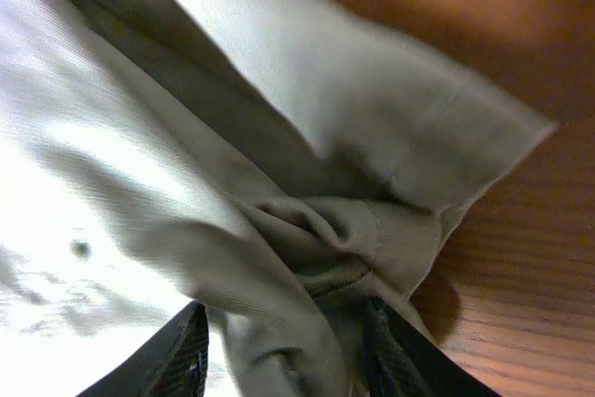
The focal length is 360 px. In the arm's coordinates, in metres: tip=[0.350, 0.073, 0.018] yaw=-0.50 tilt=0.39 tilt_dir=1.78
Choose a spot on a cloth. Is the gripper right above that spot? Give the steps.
Cloth: at (234, 154)
Going straight down, the gripper lands at: (282, 328)
Error right in the image ~ -0.019 m
Error up in the image ~ 0.045 m
Image right, in the arm's axes = (cos(yaw), sin(yaw)) = (cos(-0.50), sin(-0.50)) = (0.878, -0.479)
Image up, in the arm's axes = (-sin(yaw), cos(yaw)) = (0.479, 0.878)
Move = error right * image right + error up * image up = -0.019 * (0.878, -0.479) + 0.045 * (0.479, 0.878) = (0.005, 0.049) m
Target = tip + move = (0.350, 0.073) + (0.005, 0.049) = (0.355, 0.122) m
Distance to move = sqrt(0.005**2 + 0.049**2) = 0.049 m
Lined up (within 0.02 m)? 0.049 >= 0.02, so no
